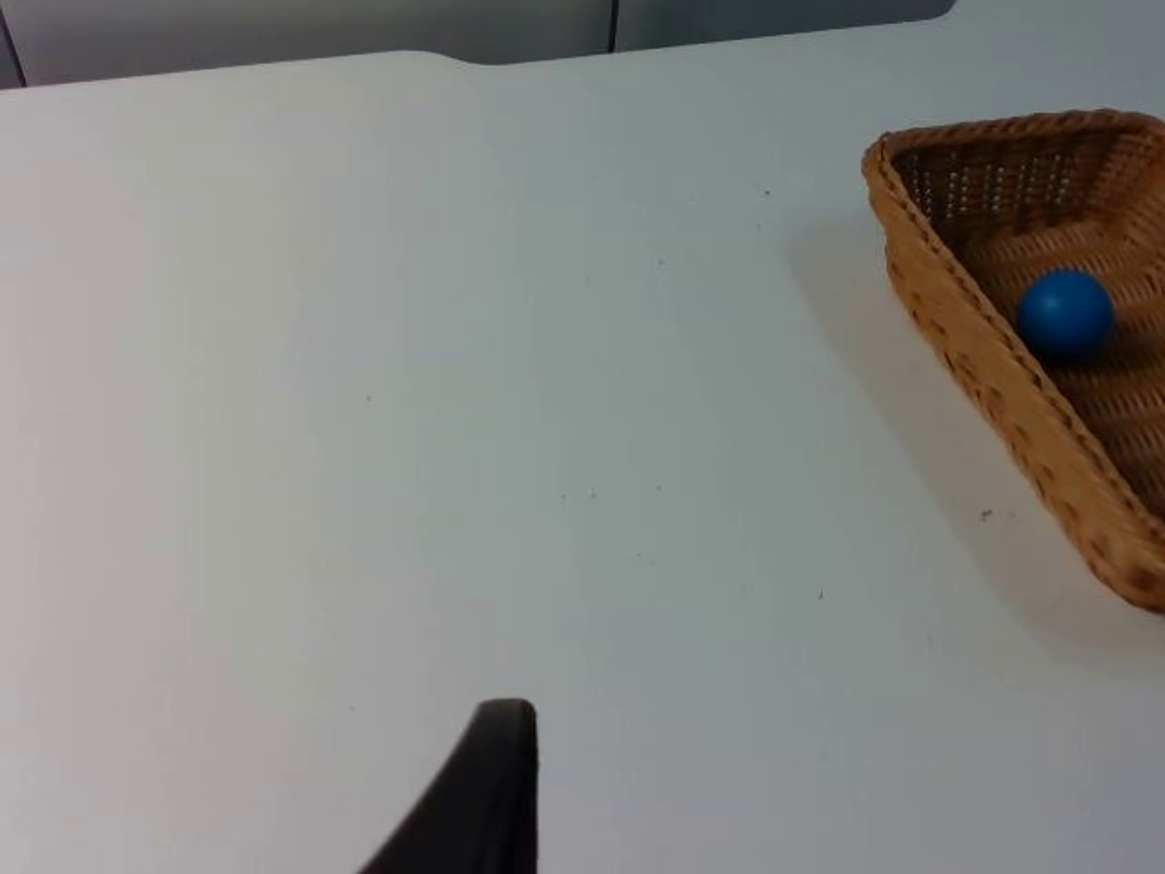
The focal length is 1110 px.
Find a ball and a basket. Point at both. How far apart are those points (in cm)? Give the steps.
Ball: at (1065, 312), depth: about 54.4 cm
Basket: at (974, 365), depth: about 52.9 cm
Gap in the image plane: about 5.5 cm
Depth gap = 54.4 - 52.9 = 1.5 cm
Distance = sqrt(gap in the image plane^2 + depth gap^2) = sqrt(5.5^2 + 1.5^2) = 5.7 cm
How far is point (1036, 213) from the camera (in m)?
0.640
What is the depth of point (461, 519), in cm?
48.9
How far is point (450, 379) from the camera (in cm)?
54.6
